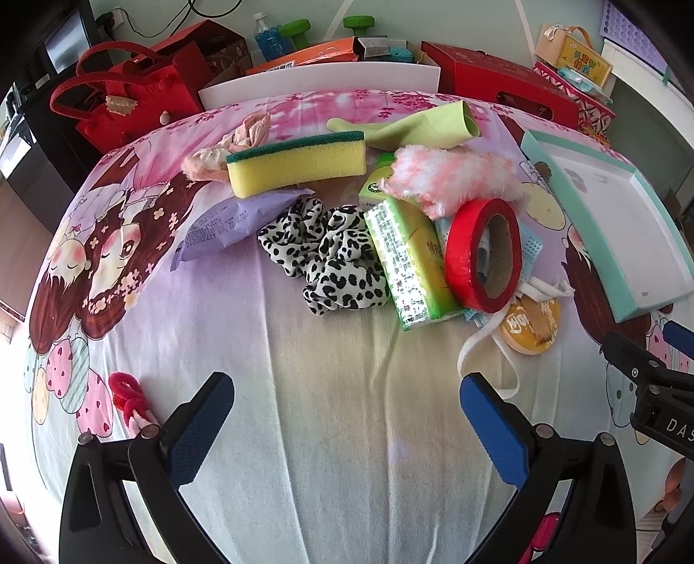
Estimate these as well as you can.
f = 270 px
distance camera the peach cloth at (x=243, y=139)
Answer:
about 205 mm
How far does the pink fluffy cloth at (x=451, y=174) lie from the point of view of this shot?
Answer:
about 110 mm
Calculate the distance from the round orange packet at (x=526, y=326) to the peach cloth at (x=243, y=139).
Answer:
about 271 mm
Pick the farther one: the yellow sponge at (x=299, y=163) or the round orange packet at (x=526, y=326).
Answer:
the yellow sponge
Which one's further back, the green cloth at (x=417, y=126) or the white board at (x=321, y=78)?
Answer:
the white board
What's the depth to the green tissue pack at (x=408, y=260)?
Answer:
about 119 mm
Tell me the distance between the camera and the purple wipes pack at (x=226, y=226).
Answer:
about 155 mm
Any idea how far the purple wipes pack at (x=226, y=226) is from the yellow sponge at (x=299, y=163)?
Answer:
about 62 mm
